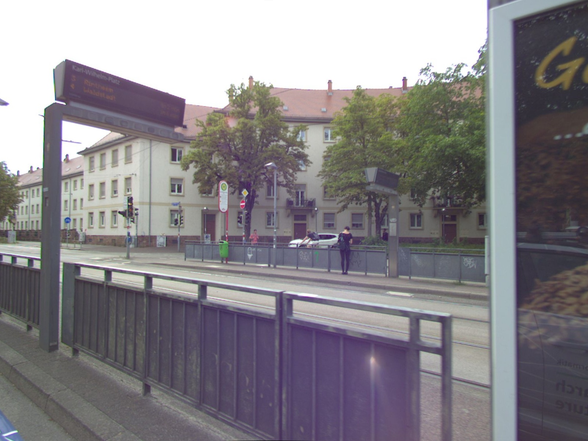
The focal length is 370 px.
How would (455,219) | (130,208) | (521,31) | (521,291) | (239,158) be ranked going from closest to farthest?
1. (521,31)
2. (521,291)
3. (130,208)
4. (239,158)
5. (455,219)

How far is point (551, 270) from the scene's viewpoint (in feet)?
29.7

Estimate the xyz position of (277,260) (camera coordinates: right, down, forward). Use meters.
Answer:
(-0.69, 1.53, 14.56)

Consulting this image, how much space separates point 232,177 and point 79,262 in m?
14.1

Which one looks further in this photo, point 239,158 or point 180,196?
point 180,196

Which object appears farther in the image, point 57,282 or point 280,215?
point 280,215

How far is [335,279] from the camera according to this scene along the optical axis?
10.5m

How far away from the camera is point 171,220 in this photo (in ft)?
114

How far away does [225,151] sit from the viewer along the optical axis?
29.7 metres

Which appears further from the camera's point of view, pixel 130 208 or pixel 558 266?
pixel 130 208

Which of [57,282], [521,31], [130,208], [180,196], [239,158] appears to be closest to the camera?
[521,31]

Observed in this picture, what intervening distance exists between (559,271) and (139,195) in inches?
1245

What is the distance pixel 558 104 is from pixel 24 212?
289 feet

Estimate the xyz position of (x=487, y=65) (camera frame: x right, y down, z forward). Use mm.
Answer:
(718, -559, 1410)

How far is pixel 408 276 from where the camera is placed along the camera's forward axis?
37.8 feet

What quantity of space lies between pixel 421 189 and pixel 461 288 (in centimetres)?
1582

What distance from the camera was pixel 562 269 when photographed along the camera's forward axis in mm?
8932

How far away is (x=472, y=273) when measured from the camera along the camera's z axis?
10.4m

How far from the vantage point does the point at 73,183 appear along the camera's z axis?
56176 millimetres

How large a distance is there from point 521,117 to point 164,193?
1393 inches

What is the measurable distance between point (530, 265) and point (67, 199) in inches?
2519

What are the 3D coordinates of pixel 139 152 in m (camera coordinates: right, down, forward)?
(-14.28, -6.08, 33.01)

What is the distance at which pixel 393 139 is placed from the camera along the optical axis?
24395 millimetres
